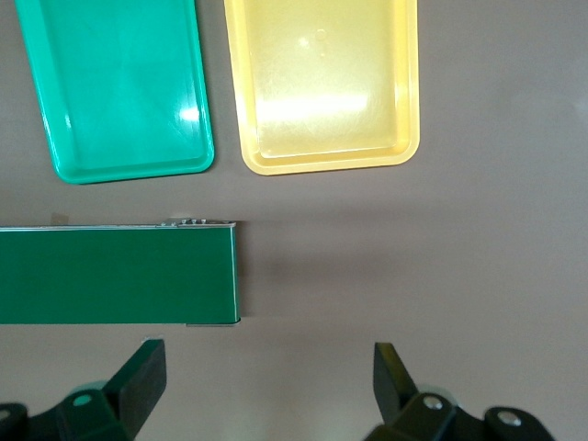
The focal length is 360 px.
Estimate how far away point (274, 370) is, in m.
0.632
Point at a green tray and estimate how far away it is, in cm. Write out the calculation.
Position in the image: (117, 63)
Endpoints: (38, 95), (202, 73)
Size in pixels = √((202 - 38)² + (95 - 73)²) = 165 px
True size ≈ 24.8 cm
Distance from the camera = focal length × true size / size in pixels = 360 × 24.8 / 165 = 54.1 cm
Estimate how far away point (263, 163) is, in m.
0.545
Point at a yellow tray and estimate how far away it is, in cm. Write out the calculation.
Position in the image: (325, 69)
Endpoints: (234, 87), (417, 84)
Size in pixels = √((417 - 234)² + (87 - 84)²) = 183 px
True size ≈ 26.6 cm
Distance from the camera = focal length × true size / size in pixels = 360 × 26.6 / 183 = 52.3 cm
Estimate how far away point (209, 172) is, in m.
0.564
